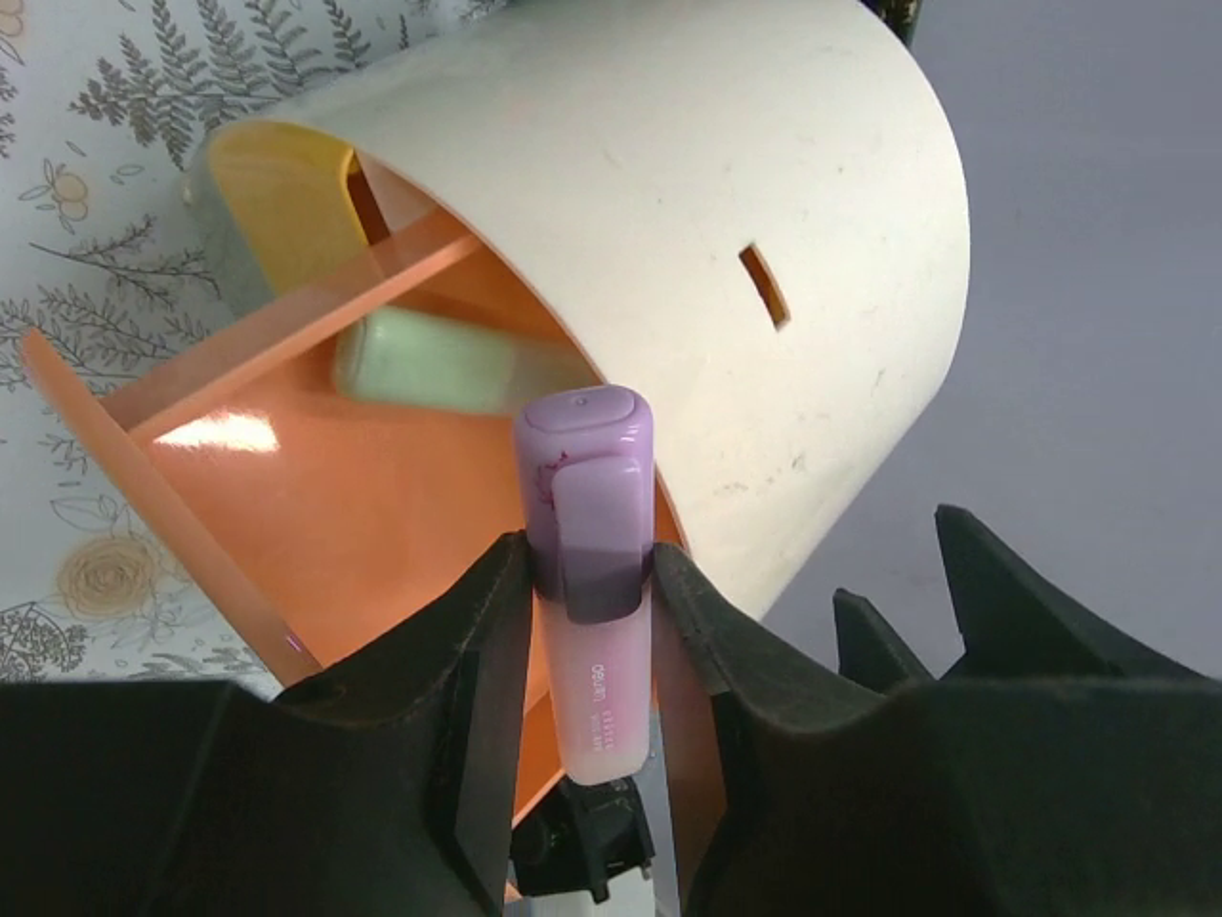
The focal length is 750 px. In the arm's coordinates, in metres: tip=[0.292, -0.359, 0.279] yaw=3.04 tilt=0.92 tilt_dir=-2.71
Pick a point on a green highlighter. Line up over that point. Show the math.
Green highlighter: at (401, 354)
Where the gripper would land: (384, 453)
Offset right in the image ≈ 0.001 m
Offset up in the image ≈ 0.029 m
Image right, in the arm's axes = (cos(yaw), sin(yaw)) = (cos(3.04), sin(3.04)) = (-0.995, 0.101)
Image up, in the arm's axes = (-sin(yaw), cos(yaw)) = (-0.101, -0.995)
Move = offset right × image right + offset up × image up = 0.001 × (-0.995, 0.101) + 0.029 × (-0.101, -0.995) = (-0.004, -0.029) m
New position = tip + move = (0.292, -0.359) + (-0.004, -0.029) = (0.288, -0.388) m
Distance to move = √((-0.004)² + (-0.029)²) = 0.029 m
Already lined up (within 0.02 m)? 0.029 ≥ 0.02, so no
